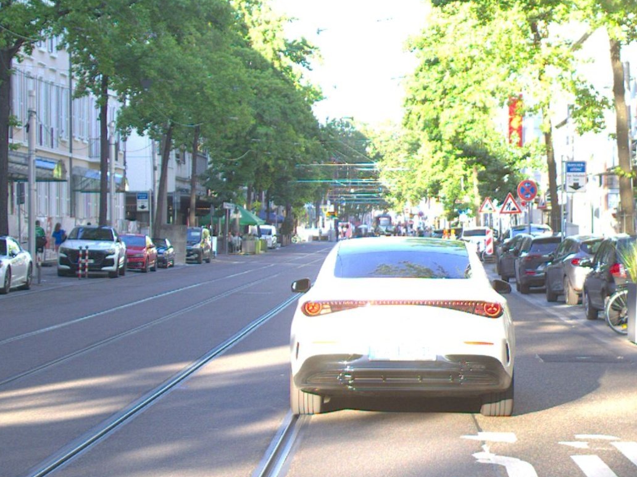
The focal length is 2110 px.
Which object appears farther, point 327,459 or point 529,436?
point 529,436

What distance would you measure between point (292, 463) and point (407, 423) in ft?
8.61

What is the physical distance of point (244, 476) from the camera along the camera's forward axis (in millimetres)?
13062

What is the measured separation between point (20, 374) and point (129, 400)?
3.79 meters

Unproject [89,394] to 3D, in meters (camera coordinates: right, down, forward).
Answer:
(-2.12, 1.43, 19.60)

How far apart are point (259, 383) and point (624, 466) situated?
24.4 ft

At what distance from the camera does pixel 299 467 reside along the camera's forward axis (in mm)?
13728

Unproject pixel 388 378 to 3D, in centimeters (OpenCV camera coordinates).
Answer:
(53, 105, 1602)

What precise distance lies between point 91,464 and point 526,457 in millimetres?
2877

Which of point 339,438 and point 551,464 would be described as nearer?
point 551,464

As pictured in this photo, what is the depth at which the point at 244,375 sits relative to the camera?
2144 cm

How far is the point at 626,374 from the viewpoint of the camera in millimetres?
21756

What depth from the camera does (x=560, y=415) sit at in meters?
17.3

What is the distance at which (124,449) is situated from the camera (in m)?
14.7

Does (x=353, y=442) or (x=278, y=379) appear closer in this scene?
(x=353, y=442)

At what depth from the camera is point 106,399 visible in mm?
18828

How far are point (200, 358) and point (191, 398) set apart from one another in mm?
5538

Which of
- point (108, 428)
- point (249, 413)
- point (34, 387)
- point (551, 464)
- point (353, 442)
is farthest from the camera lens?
point (34, 387)

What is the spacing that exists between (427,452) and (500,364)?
1.86m

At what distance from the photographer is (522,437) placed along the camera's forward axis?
15.4m

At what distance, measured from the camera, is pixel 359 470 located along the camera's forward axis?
13.3 meters

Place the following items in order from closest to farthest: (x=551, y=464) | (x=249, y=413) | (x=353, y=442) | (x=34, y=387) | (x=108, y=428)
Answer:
(x=551, y=464), (x=353, y=442), (x=108, y=428), (x=249, y=413), (x=34, y=387)

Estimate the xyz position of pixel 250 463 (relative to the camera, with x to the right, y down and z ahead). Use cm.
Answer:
(-45, 147, 1387)
